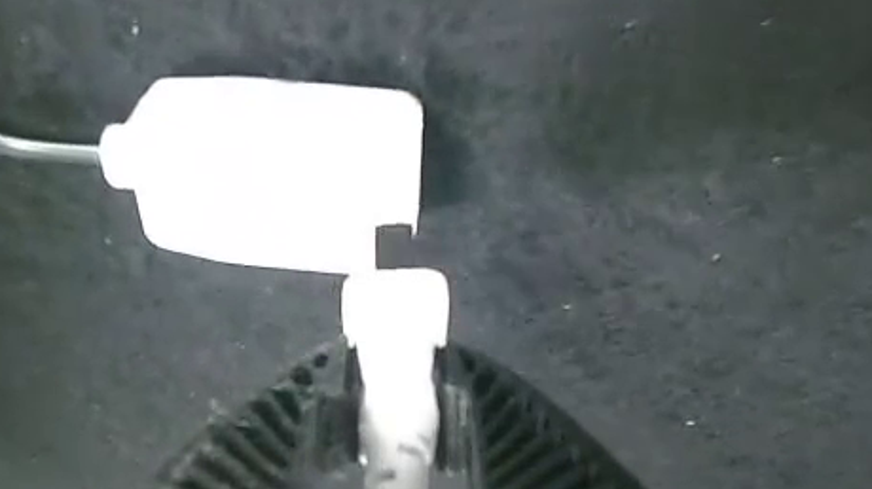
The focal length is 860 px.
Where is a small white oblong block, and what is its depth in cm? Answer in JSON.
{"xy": [249, 171], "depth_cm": 14.4}
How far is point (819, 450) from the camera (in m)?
0.200
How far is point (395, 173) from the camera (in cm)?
14.4
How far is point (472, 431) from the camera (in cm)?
10.9
